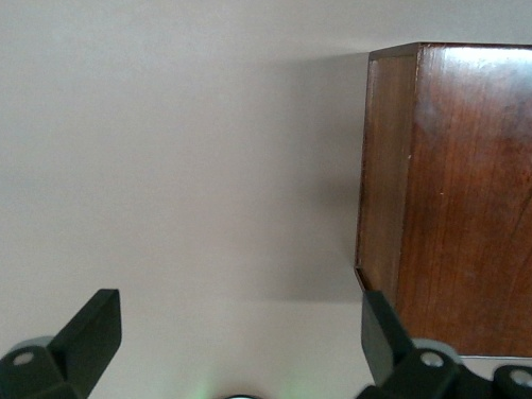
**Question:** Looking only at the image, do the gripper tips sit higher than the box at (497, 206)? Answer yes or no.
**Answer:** no

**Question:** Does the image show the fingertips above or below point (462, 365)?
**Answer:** above

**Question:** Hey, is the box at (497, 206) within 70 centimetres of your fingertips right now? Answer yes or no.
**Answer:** yes

